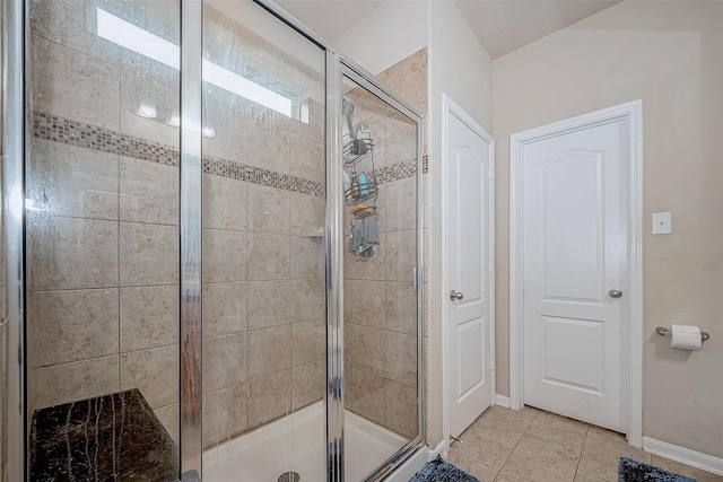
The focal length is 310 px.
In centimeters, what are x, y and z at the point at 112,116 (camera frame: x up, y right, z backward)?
(50, -100, -125)

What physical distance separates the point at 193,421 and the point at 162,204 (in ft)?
3.02

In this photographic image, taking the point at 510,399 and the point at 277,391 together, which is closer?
the point at 277,391

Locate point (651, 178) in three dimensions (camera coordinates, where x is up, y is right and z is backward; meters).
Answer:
(0.37, 1.74, -1.88)

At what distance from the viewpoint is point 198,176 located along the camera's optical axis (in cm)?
94

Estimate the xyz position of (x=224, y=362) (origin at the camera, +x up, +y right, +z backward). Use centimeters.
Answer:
(-54, -61, -139)

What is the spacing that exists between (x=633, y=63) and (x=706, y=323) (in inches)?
62.6

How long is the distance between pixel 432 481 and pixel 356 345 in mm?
795

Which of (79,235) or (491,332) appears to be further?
(491,332)

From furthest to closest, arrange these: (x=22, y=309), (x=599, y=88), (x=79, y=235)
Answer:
(x=599, y=88)
(x=79, y=235)
(x=22, y=309)

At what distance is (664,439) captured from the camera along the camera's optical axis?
5.90ft

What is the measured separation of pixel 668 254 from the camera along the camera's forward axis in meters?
1.81

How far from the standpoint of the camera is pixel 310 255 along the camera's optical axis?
1.45 m

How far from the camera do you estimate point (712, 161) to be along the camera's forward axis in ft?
5.58

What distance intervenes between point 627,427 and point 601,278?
0.92 meters

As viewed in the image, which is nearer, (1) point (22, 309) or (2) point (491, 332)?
(1) point (22, 309)

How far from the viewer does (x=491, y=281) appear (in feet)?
8.05

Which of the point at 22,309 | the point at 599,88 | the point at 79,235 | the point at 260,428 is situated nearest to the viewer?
the point at 22,309

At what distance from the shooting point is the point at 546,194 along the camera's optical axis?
2307mm

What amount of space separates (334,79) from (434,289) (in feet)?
3.96

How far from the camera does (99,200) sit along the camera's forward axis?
121 cm

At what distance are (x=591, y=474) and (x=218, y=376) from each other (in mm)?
1966

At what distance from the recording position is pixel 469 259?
2.16 m
